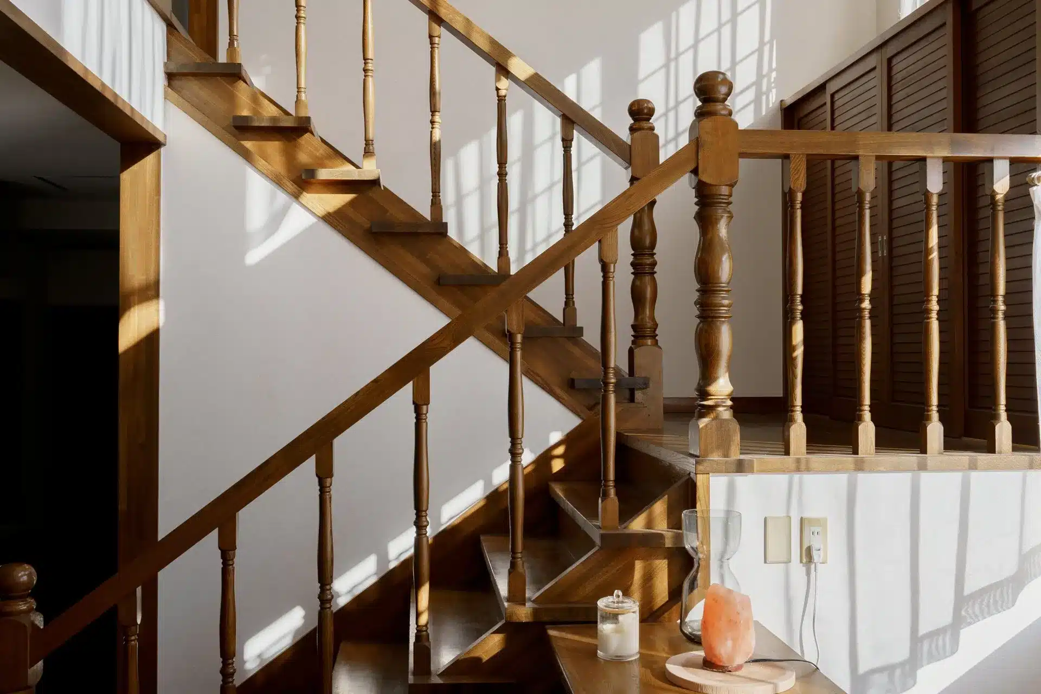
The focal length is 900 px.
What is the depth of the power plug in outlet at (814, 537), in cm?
217.2
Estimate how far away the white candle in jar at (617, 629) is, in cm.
187.2
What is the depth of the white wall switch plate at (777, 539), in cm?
216.6
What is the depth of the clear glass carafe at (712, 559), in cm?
193.7
